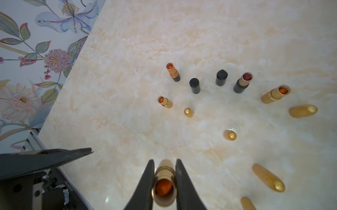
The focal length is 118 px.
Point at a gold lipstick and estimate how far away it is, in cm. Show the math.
Position in the image: (164, 184)
Edge pixels: (154, 180), (176, 184)
Span in pixels = √((176 - 154)² + (184 - 180)²) = 22 px
Real span ≈ 1.4 cm
Distance = focal length × real span / span in pixels = 118 × 1.4 / 22 = 7.5 cm
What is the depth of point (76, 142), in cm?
39.0
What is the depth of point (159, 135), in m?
0.298
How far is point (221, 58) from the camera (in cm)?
28.7
